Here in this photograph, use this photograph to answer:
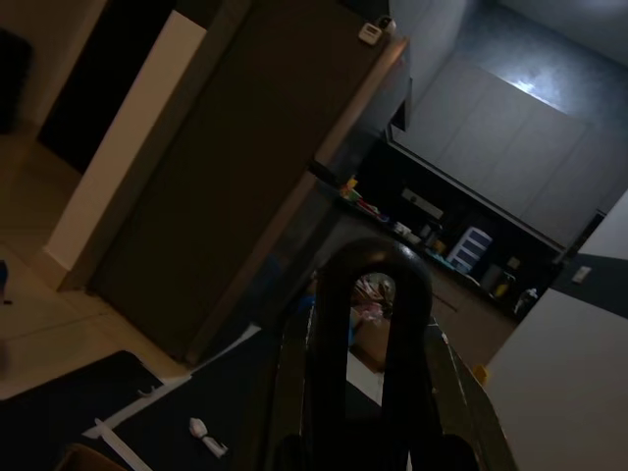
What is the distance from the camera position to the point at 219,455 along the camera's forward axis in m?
1.153

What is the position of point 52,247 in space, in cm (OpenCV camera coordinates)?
(-91.5, 5.8, 137.8)

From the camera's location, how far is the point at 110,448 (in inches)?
38.56

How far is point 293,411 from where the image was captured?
6.8 centimetres

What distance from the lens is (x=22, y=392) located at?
0.974 m

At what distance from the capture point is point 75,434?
96.1 centimetres

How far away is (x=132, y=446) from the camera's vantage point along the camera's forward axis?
1019 mm

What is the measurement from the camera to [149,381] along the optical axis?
1259 millimetres

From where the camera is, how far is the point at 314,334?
0.084m

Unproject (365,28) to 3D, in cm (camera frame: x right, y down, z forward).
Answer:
(15.7, -64.7, 127.4)

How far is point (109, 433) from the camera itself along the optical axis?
1014 mm
